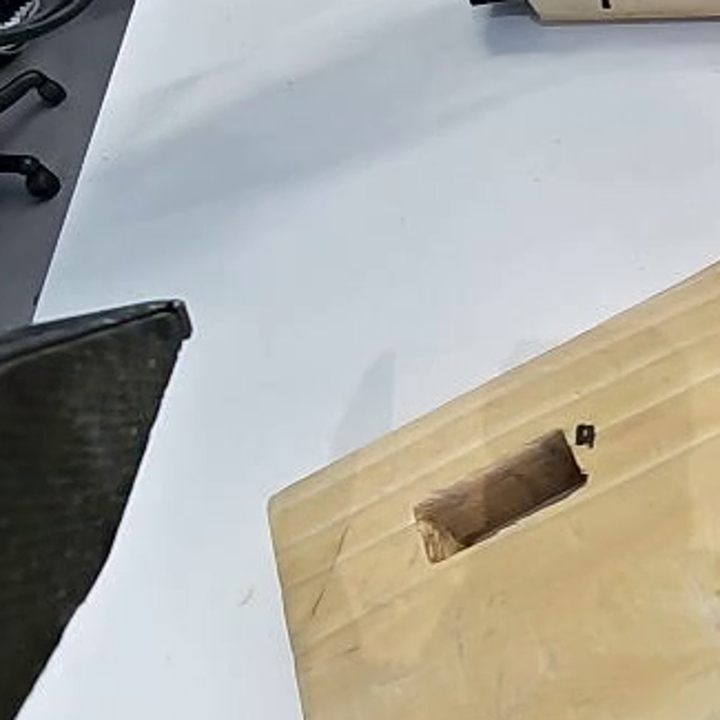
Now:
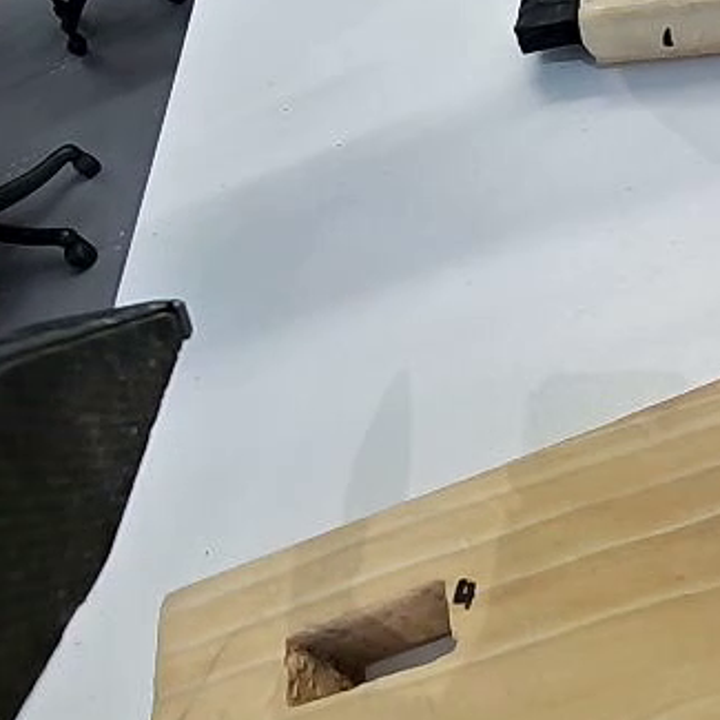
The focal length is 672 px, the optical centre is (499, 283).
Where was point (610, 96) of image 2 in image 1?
[552, 52]
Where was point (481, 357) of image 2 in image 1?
[408, 289]
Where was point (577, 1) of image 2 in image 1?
out of view
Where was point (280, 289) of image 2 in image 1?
[226, 217]
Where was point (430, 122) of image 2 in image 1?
[382, 67]
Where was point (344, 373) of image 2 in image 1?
[281, 298]
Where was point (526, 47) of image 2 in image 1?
out of view
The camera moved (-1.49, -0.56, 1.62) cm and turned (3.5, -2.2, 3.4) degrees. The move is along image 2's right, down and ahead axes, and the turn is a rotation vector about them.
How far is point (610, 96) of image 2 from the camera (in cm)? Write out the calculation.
Match in image 1: (552, 52)
Lens distortion: small
Without the rotation = (552, 52) rotated by (-3.5, 2.2, -3.4) degrees = (564, 93)
Parallax in x = 564 - 610 = -46 px
Pixels from centre = 564 - 499 = 65 px
Depth = (focal length * move right - pixels from centre * move ahead) / parallax = (672 * (-1.49) - 65 * 1.62) / (-46) = (-1001.28 - 105.3) / (-46) = -1106.58 / (-46) = 24.1 cm
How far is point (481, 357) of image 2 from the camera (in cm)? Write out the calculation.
Match in image 1: (408, 289)
Lens distortion: small
Without the rotation = (408, 289) rotated by (-3.5, 2.2, -3.4) degrees = (436, 335)
Parallax in x = 436 - 481 = -45 px
Pixels from centre = 436 - 499 = -63 px
Depth = (focal length * move right - pixels from centre * move ahead) / parallax = (672 * (-1.49) - (-63) * 1.62) / (-45) = (-1001.28 - (-102.06)) / (-45) = -899.22 / (-45) = 20.0 cm
